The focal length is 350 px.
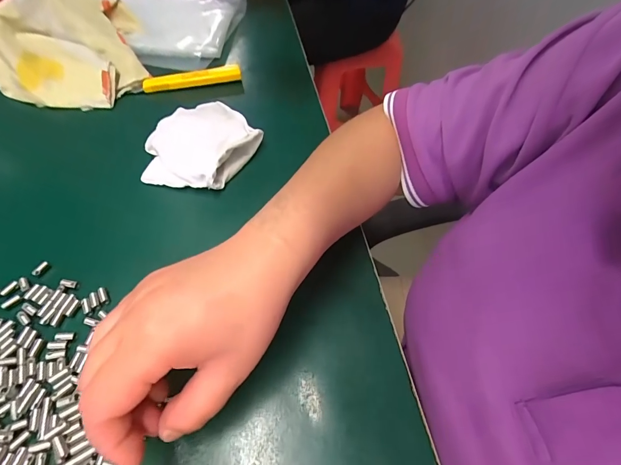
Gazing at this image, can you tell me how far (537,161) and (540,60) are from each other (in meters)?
0.070

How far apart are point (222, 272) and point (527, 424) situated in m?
0.192

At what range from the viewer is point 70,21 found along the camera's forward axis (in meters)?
0.406

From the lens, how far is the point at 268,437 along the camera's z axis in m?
0.218

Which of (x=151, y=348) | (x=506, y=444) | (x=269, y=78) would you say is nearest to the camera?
(x=151, y=348)

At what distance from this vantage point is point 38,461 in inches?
8.00

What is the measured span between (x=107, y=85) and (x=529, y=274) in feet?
1.462

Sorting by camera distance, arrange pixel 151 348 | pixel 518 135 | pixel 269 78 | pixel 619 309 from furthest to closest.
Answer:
pixel 269 78 → pixel 518 135 → pixel 619 309 → pixel 151 348

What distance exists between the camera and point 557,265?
0.674 feet

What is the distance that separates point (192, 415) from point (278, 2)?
0.679m

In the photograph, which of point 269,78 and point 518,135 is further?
point 269,78

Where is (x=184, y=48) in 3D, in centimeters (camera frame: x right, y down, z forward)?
(-16.2, -23.7, 44.8)

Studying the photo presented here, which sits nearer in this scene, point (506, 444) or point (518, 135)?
point (506, 444)

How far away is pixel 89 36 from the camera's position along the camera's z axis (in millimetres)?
401

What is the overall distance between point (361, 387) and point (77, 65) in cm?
44.7

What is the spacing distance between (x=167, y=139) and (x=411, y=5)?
1.021 metres

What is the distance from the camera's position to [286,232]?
20.8cm

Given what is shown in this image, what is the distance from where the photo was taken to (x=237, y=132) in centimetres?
34.5

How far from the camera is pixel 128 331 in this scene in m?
0.161

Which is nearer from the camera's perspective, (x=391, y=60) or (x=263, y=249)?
(x=263, y=249)

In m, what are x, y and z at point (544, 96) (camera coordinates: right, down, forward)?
(0.144, -0.084, 0.214)

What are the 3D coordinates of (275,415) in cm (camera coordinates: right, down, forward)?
(-2.2, 11.9, 22.5)

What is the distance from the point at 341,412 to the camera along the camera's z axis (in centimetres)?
22.6
